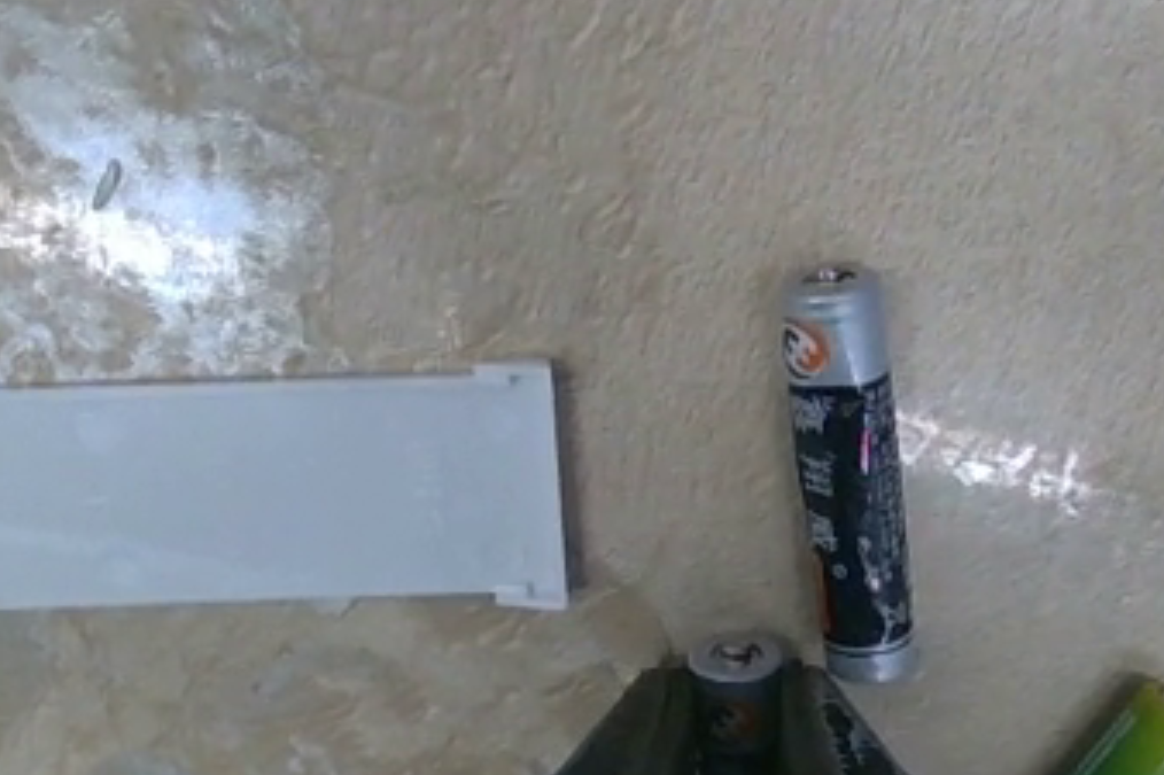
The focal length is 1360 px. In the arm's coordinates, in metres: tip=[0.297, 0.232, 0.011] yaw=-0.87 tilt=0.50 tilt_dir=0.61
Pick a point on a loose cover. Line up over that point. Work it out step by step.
Loose cover: at (249, 487)
Going straight down, the gripper lands at: (727, 693)
Gap right in the image ≈ -0.048 m
Gap up in the image ≈ 0.025 m
Image right, in the arm's axes = (cos(yaw), sin(yaw)) = (cos(-0.87), sin(-0.87)) = (0.645, -0.764)
Image up, in the arm's axes = (-sin(yaw), cos(yaw)) = (0.764, 0.645)
Move = gap right × image right + gap up × image up = -0.048 × (0.645, -0.764) + 0.025 × (0.764, 0.645) = (-0.012, 0.053) m
Target = tip + move = (0.297, 0.232) + (-0.012, 0.053) = (0.285, 0.285) m
Distance to move = √((-0.012)² + 0.053²) = 0.054 m
Lined up before moving (within 0.02 m)? 0.054 ≥ 0.02, so no
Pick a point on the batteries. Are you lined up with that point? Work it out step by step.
Batteries: at (848, 477)
Going straight down, the gripper lands at: (727, 693)
Gap right in the image ≈ 0.012 m
Gap up in the image ≈ 0.028 m
Image right, in the arm's axes = (cos(yaw), sin(yaw)) = (cos(-0.87), sin(-0.87)) = (0.645, -0.764)
Image up, in the arm's axes = (-sin(yaw), cos(yaw)) = (0.764, 0.645)
Move = gap right × image right + gap up × image up = 0.012 × (0.645, -0.764) + 0.028 × (0.764, 0.645) = (0.029, 0.009) m
Target = tip + move = (0.297, 0.232) + (0.029, 0.009) = (0.326, 0.241) m
Distance to move = √(0.029² + 0.009²) = 0.030 m
Lined up (within 0.02 m)? 0.030 ≥ 0.02, so no
